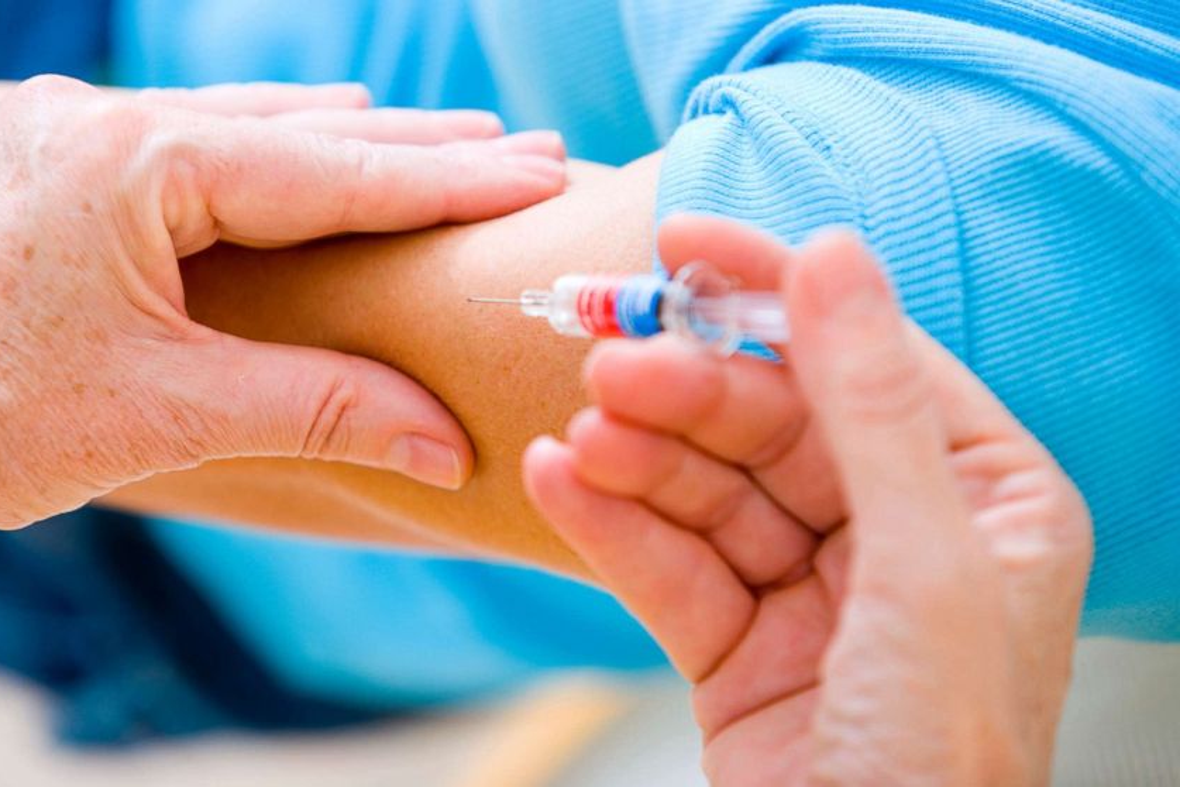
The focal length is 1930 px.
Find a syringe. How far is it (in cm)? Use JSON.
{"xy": [656, 306], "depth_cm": 41.5}
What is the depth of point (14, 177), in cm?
49.1
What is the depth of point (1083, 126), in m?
0.46
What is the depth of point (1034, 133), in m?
0.46
